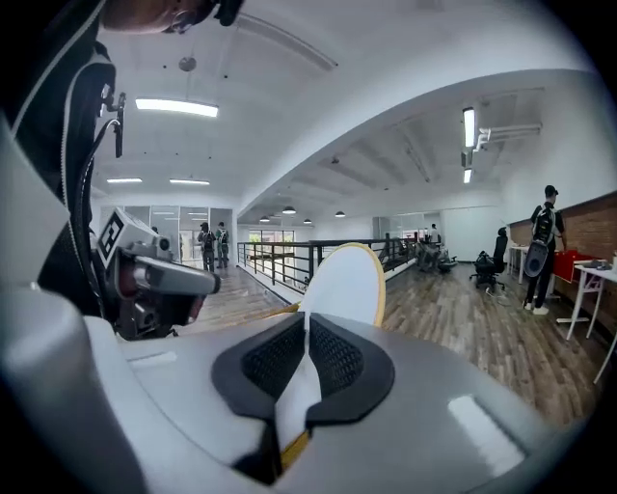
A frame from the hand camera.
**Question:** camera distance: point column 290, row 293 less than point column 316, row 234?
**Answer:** Yes

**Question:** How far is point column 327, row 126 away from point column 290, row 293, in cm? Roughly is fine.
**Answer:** About 256 cm

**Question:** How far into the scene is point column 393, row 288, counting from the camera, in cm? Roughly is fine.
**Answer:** About 267 cm

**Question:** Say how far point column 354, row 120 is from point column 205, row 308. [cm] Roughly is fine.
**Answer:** About 321 cm

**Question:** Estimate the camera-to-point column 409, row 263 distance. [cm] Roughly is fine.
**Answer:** About 444 cm

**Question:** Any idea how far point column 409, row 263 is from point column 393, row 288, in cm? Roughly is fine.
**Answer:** About 250 cm

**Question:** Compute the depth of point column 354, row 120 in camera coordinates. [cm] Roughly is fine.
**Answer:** About 122 cm

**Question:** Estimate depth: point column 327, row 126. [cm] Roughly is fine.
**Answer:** About 155 cm

